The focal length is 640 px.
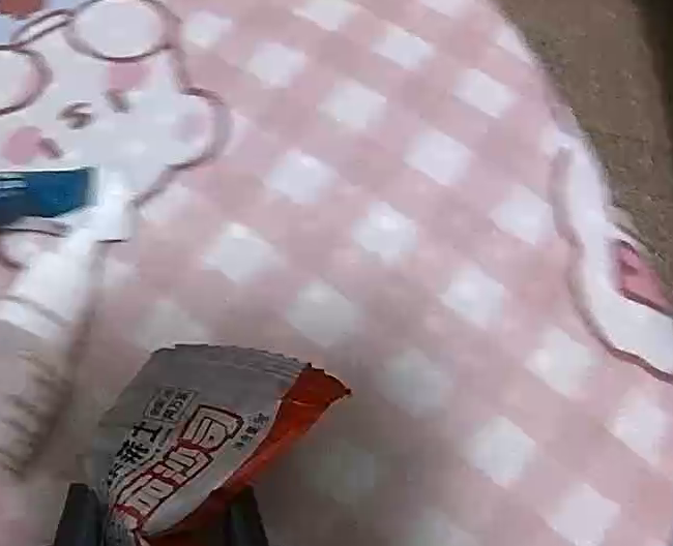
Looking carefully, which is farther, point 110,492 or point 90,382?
point 90,382

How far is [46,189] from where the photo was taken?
13.8 centimetres

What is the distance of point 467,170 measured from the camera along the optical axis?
0.150 meters

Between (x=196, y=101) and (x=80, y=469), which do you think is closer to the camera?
(x=80, y=469)

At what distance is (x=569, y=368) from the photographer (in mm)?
134

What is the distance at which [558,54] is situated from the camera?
3.410ft

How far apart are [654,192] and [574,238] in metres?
0.946

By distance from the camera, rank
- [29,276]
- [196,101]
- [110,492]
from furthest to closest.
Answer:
[196,101], [29,276], [110,492]

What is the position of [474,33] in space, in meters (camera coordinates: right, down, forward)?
(0.041, -0.065, 0.165)

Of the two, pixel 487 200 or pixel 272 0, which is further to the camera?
pixel 272 0

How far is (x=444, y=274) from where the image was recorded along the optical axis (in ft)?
0.463

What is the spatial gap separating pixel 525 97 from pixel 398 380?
0.265 feet

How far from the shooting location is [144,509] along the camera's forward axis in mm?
104

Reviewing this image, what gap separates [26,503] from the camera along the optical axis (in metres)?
0.122

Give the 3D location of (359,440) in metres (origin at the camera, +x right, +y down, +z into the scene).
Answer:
(0.006, 0.034, 0.129)

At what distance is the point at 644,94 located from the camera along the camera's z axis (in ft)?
3.345

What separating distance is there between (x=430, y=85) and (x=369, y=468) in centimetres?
9.4

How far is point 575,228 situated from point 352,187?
0.177ft

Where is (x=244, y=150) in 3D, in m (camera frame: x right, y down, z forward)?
(-0.021, -0.030, 0.151)

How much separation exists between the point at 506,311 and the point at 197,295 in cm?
6.9

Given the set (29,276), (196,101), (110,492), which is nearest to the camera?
(110,492)

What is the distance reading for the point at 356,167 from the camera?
150mm

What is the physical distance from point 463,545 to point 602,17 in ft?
3.961
